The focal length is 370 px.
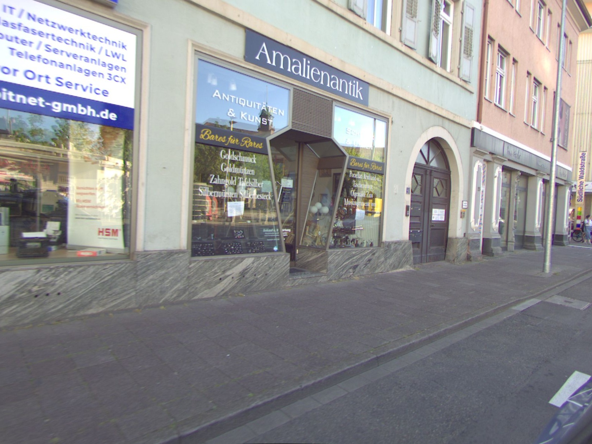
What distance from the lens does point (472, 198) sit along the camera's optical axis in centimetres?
1097

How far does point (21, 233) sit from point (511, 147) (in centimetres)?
1400

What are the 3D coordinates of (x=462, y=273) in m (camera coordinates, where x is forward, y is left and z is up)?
(8.54, -3.80, -1.13)

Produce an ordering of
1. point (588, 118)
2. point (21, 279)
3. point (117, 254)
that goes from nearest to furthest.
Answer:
point (21, 279) < point (117, 254) < point (588, 118)

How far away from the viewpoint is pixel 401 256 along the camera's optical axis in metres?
8.49

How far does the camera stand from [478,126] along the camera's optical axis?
10.8 meters

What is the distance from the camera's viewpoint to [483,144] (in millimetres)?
11321

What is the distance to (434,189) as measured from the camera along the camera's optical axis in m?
10.1

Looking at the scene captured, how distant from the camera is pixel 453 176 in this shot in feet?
35.1

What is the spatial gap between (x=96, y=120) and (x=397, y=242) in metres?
6.46

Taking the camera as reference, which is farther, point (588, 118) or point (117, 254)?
point (588, 118)

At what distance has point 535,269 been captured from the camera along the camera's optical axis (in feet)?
31.8

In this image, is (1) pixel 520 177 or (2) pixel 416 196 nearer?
(2) pixel 416 196

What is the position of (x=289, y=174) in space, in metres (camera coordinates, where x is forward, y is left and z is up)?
(7.33, 0.13, 0.91)

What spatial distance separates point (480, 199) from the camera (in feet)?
36.6

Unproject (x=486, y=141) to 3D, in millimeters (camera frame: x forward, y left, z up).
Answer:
(11300, -5761, 2359)

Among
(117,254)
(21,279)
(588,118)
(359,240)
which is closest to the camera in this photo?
(21,279)

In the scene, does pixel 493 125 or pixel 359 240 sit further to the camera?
pixel 493 125

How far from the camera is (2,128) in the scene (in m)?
9.93

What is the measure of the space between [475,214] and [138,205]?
978 cm

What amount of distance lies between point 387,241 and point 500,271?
3.40 m

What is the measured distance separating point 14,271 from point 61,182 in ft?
3.19

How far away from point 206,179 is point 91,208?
23.2ft
